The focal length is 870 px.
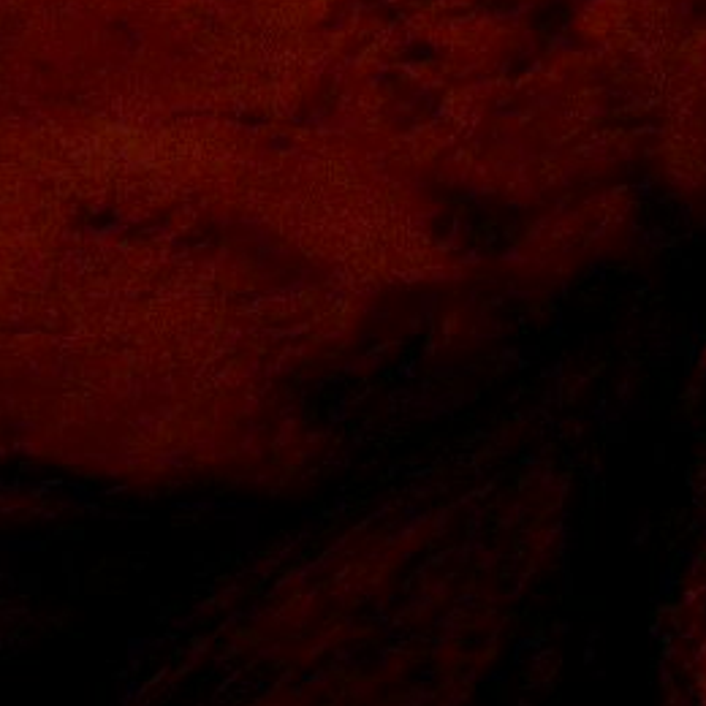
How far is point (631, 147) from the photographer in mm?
2834

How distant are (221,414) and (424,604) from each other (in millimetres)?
845

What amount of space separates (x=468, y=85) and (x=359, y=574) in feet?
4.57

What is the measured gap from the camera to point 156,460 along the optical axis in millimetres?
2673

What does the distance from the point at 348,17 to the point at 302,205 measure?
1.52ft

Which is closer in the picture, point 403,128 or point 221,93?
point 221,93

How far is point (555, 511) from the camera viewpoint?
2.43 meters

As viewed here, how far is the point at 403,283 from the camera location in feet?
9.01

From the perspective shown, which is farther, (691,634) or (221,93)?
(221,93)

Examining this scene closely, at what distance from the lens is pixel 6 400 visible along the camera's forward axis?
8.17 feet

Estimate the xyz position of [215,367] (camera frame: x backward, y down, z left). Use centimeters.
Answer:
(-263, 7, 40)

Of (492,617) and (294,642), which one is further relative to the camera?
(294,642)

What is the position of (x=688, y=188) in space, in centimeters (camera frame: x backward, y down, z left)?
(-301, -50, -111)

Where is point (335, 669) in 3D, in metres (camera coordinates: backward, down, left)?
(-2.34, 0.90, 0.05)

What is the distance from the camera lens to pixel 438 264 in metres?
2.75

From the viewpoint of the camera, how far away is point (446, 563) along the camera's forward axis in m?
2.48

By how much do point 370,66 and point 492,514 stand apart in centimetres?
124

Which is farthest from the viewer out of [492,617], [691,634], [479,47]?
[479,47]

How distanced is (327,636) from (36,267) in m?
1.27

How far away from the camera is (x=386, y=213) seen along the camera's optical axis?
2612 mm

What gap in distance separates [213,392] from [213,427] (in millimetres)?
114

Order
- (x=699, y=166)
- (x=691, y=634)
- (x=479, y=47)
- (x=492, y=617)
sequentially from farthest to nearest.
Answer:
(x=699, y=166) > (x=479, y=47) > (x=492, y=617) > (x=691, y=634)

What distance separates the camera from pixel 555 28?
2498mm
